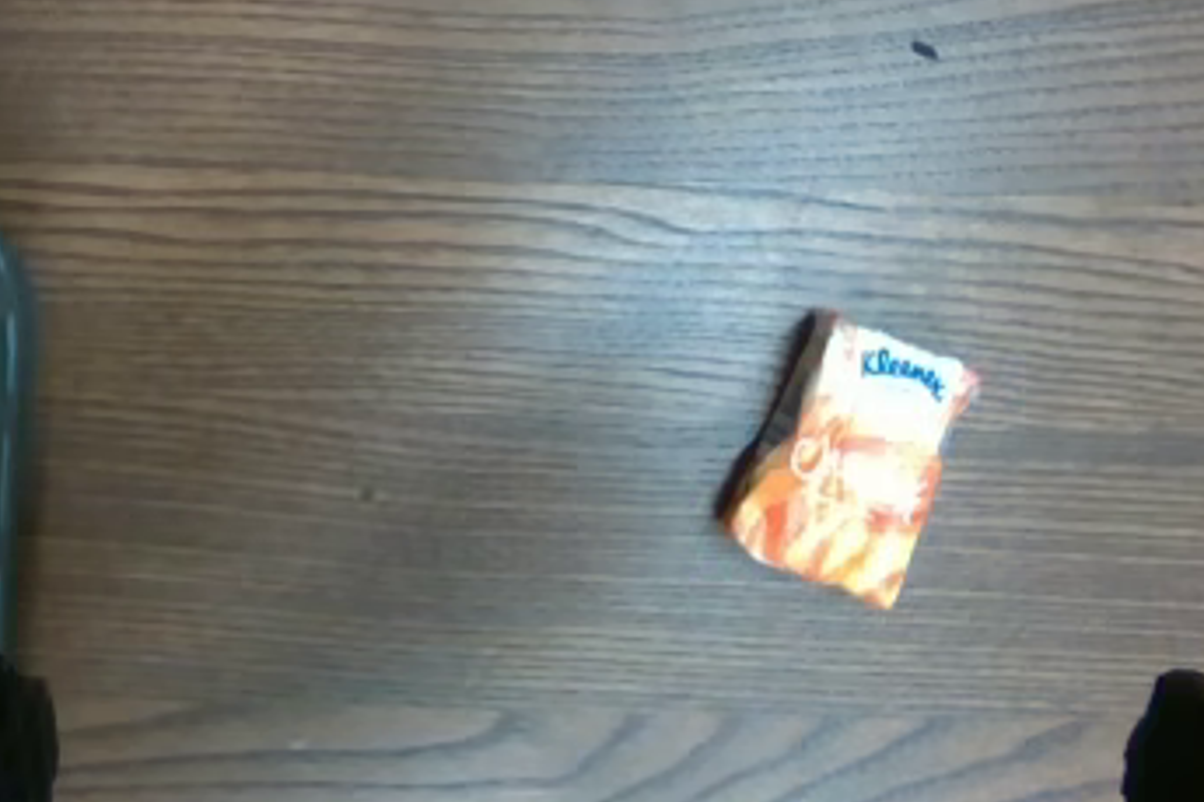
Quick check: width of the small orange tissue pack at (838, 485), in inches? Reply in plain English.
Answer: The small orange tissue pack at (838, 485) is roughly 1.9 in across.
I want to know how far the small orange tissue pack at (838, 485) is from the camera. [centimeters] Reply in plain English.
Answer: Along the camera's viewing axis, the small orange tissue pack at (838, 485) is 32.4 cm out.
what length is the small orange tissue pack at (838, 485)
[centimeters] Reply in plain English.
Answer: Judging from the image, the small orange tissue pack at (838, 485) is about 7.2 cm long.
